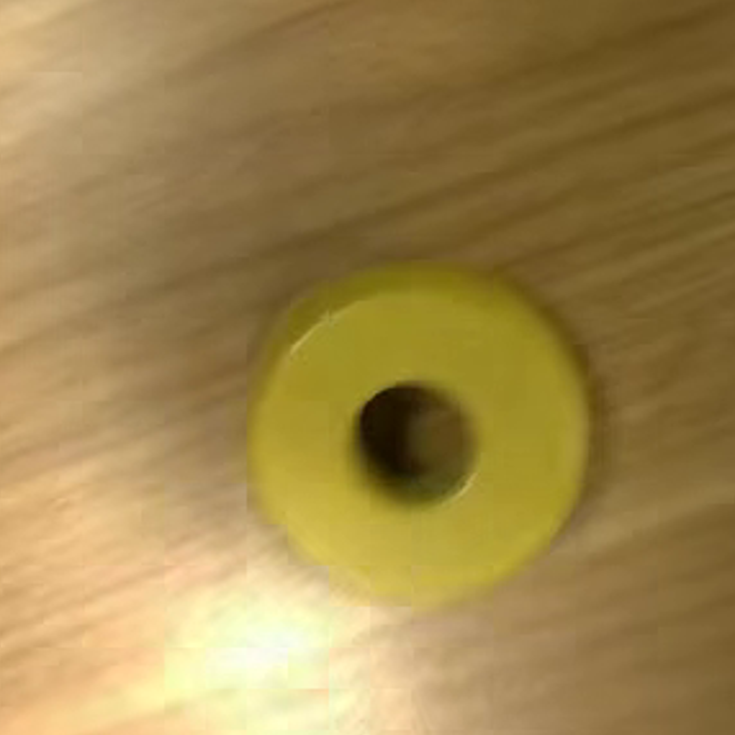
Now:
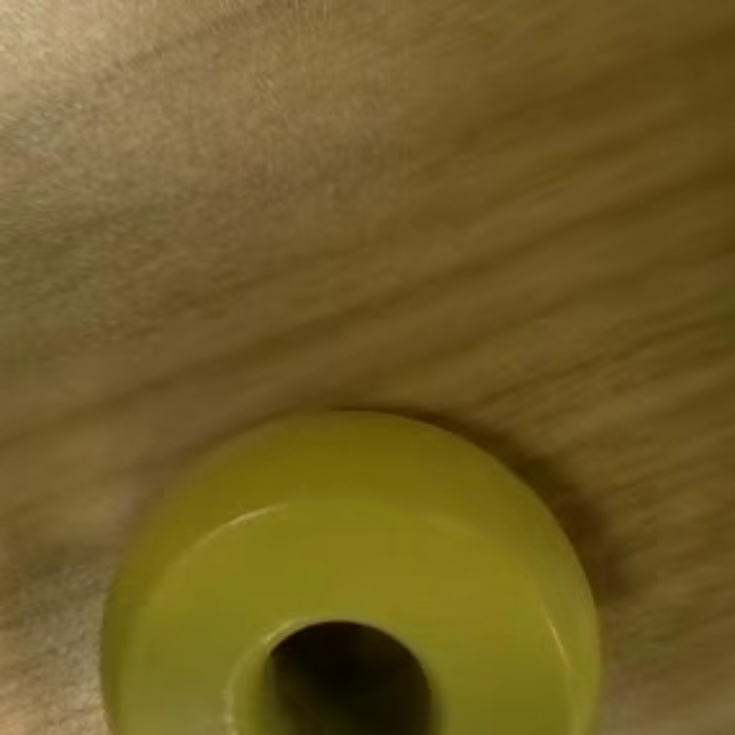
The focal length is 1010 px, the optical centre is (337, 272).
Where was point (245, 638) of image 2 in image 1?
[344, 392]
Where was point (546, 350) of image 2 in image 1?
[552, 230]
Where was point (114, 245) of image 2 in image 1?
[258, 149]
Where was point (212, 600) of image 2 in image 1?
[323, 365]
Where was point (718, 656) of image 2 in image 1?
[674, 461]
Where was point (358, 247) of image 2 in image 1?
[425, 155]
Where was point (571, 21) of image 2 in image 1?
[573, 5]
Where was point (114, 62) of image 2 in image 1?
[265, 26]
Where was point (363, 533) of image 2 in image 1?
[425, 320]
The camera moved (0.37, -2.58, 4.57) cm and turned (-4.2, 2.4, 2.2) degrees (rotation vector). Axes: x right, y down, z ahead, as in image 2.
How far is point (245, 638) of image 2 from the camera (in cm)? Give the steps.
Same point in image 1: (344, 392)
Lens distortion: small
Without the rotation = (344, 392) rotated by (4.2, -2.4, -2.2) degrees = (305, 318)
Disparity in y = 318 − 638 = -320 px
Pixels from centre = 318 − 272 = 46 px
Depth = (focal length × move down − pixels from centre × move ahead) ÷ disparity = (1010 × (-2.58) − 46 × 4.57) ÷ (-320) = (-2605.8 − 210.22) ÷ (-320) = -2816.02 ÷ (-320) = 8.8 cm
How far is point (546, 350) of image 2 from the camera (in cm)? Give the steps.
Same point in image 1: (552, 230)
Lens distortion: small
Without the rotation = (552, 230) rotated by (4.2, -2.4, -2.2) degrees = (506, 149)
Disparity in y = 149 − 350 = -201 px
Pixels from centre = 149 − 272 = -123 px
Depth = (focal length × move down − pixels from centre × move ahead) ÷ disparity = (1010 × (-2.58) − (-123) × 4.57) ÷ (-201) = (-2605.8 − (-562.11)) ÷ (-201) = -2043.69 ÷ (-201) = 10.2 cm
